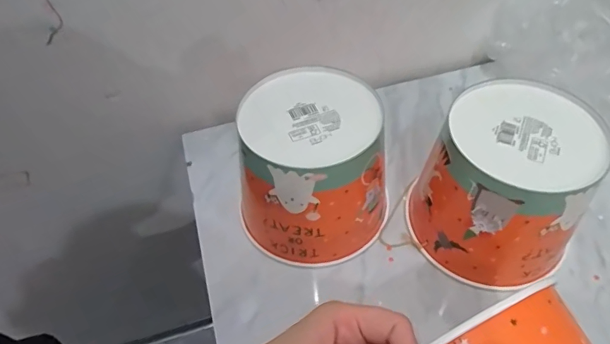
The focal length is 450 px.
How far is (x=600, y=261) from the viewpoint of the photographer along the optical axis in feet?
1.45

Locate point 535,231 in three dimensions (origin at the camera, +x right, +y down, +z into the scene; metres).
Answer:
(0.190, 0.049, 0.367)

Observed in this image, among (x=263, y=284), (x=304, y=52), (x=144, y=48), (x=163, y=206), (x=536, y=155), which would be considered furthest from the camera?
(x=163, y=206)

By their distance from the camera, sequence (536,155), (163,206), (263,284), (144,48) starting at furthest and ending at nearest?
(163,206) → (144,48) → (263,284) → (536,155)

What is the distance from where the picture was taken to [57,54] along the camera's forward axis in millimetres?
477

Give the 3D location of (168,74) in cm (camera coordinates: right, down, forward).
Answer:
(-16.0, -11.5, 52.8)

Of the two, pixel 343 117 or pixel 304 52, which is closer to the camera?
pixel 343 117

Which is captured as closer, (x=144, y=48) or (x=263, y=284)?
(x=263, y=284)

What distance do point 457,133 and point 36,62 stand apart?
0.43 metres

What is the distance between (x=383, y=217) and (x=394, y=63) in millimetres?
236

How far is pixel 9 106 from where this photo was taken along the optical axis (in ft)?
1.70

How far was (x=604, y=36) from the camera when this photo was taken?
48.0cm

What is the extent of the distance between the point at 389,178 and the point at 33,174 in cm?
46.0

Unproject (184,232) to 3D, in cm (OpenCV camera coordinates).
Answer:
(-20.0, 10.0, 74.8)

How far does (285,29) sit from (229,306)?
0.31 metres

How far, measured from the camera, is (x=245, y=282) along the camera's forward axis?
0.44m

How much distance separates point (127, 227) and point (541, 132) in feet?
2.03

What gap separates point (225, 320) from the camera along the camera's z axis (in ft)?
1.39

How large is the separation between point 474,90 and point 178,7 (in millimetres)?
308

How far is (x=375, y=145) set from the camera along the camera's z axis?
37.6 centimetres

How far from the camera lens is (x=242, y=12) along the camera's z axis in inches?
19.34

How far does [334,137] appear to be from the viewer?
0.39 m

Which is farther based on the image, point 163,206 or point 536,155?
point 163,206
